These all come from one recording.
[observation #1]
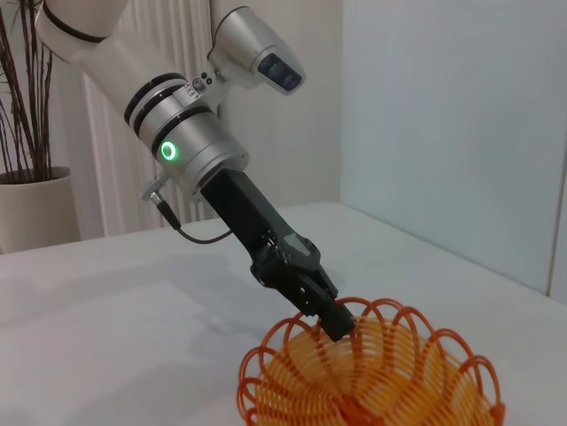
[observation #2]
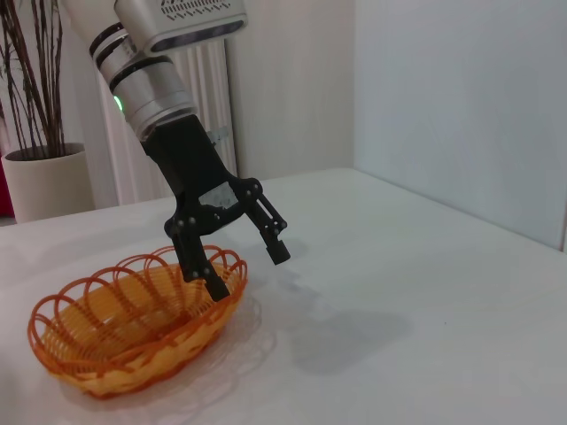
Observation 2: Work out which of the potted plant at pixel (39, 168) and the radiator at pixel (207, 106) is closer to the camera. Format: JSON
{"value": "radiator"}
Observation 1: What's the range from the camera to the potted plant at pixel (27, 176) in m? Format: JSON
{"value_m": 2.287}
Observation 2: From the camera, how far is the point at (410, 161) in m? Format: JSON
{"value_m": 0.754}
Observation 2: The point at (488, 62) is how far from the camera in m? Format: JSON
{"value_m": 0.593}
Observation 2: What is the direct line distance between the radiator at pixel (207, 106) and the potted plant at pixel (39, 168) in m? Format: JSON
{"value_m": 0.769}
